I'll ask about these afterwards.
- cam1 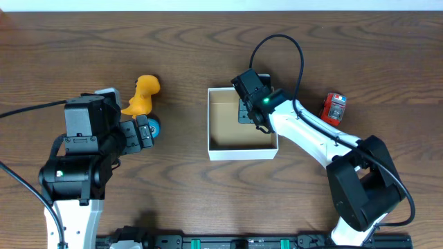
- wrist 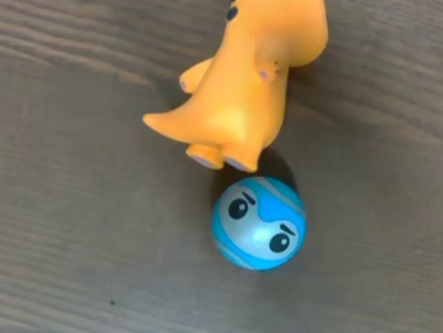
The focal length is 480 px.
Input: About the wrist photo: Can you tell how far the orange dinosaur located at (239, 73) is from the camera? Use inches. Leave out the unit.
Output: 11.2
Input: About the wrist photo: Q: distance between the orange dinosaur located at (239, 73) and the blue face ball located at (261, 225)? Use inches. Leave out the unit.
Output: 3.6
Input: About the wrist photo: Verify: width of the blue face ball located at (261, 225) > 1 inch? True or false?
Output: true
